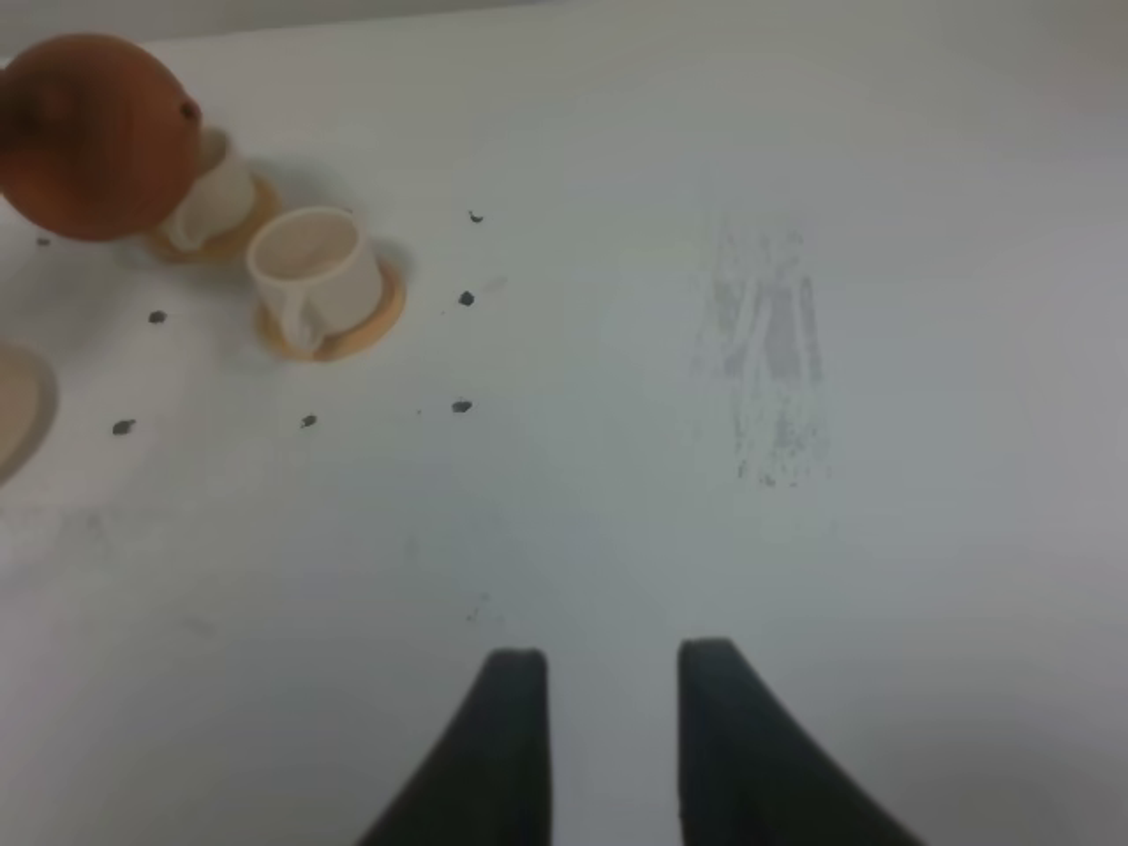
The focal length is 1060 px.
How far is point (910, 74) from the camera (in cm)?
61.2
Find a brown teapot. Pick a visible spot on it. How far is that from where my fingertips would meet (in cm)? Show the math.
Where the fingertips would meet: pixel (602, 702), depth ≈ 12.0 cm
Brown teapot: pixel (99, 124), depth ≈ 42.7 cm
Ahead = object depth − fingertip depth = 42.7 − 12.0 = 30.7 cm
Right of the fingertips ≈ -18.8 cm
Down from the fingertips ≈ -15.2 cm
Distance = √(ahead² + right² + down²) = √(30.7² + (-18.8)² + (-15.2)²) = 39.1 cm
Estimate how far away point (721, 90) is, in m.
0.625
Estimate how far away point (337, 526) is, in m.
0.453
